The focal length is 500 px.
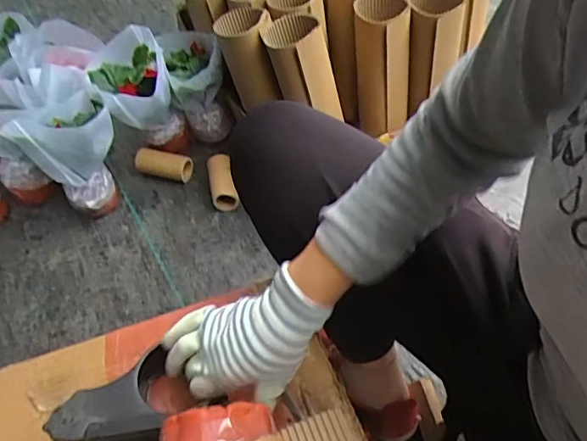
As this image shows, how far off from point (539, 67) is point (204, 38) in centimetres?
79.4

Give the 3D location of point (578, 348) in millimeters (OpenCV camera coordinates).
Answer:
(144, 65, 254)

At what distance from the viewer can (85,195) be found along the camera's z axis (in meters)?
0.91

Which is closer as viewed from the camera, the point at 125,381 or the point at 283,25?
the point at 125,381

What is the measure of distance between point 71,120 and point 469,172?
75.2cm

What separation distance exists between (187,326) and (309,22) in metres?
0.57

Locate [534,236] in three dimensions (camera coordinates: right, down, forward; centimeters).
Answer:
(13.2, 0.9, 27.5)

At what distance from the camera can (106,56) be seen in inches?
39.74

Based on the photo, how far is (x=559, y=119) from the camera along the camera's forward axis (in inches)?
10.87

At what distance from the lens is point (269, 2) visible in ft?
2.85

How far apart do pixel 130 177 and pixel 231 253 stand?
11.51 inches

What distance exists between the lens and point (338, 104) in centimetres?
95.8

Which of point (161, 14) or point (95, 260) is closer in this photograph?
point (95, 260)

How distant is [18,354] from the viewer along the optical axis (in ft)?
2.63

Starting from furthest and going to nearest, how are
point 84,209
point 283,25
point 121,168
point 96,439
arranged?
point 121,168, point 84,209, point 283,25, point 96,439

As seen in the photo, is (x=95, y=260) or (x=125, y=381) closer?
(x=125, y=381)

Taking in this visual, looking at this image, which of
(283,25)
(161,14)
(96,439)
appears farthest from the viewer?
(161,14)

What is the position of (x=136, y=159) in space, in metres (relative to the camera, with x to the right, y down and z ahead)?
(-0.322, -0.124, 1.031)

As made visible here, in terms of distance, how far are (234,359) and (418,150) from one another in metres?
0.23

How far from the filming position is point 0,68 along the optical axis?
0.97 m

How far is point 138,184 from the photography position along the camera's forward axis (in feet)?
3.33

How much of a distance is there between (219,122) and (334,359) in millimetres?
565

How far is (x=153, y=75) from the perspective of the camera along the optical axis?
926 mm
